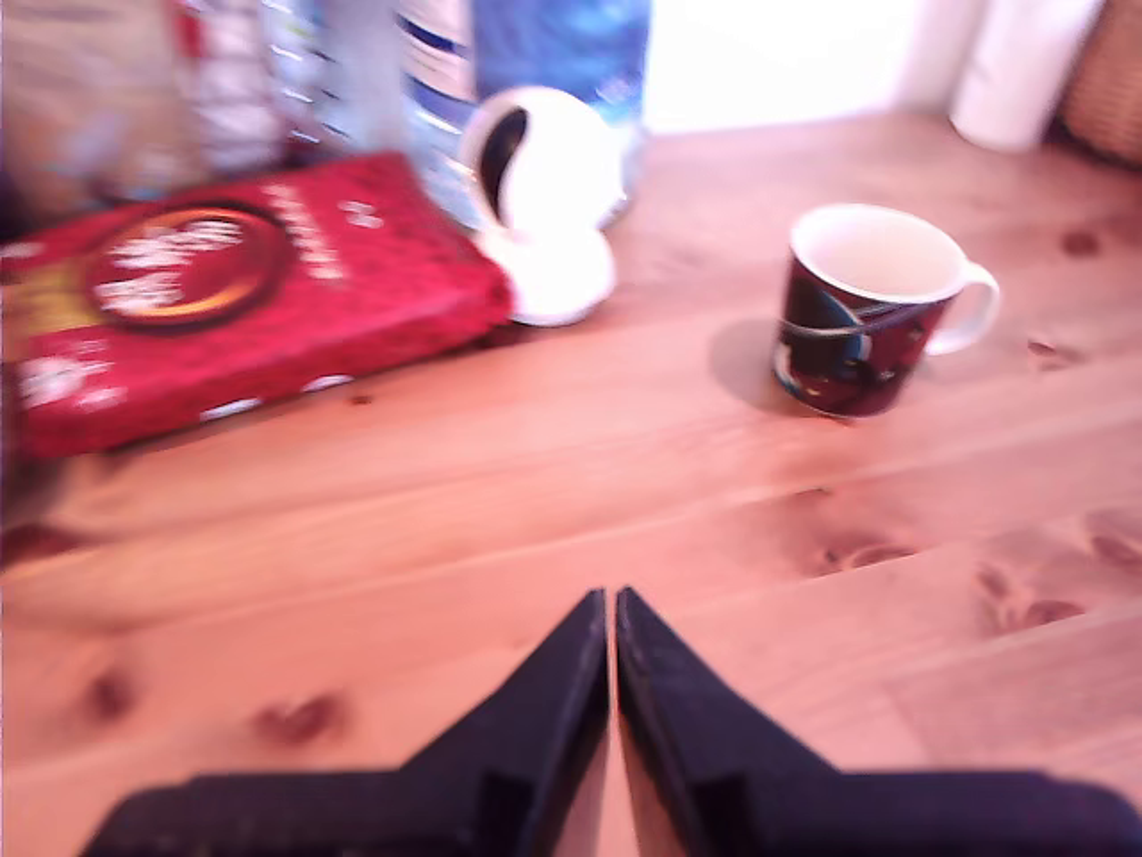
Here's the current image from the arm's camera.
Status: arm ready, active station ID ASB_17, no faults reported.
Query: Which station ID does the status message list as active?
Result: The active station ID is ASB_17.
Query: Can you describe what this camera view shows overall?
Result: A wooden tabletop with visible knots holds a dark patterned mug with a white handle, a red package and a glossy white object with a loop. More items, including what look like plastic bottles or bags, are blurred along the back. The two dark jaws of a gripper reach in from the bottom edge.
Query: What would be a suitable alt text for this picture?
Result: A dark gripper faces a wooden table with a patterned mug, a red package and a white object on it.
Query: The mug at (x=864, y=307): how wide, in mm? A rough figure will do.
Result: 108
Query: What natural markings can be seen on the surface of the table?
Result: Wood grain and dark knots
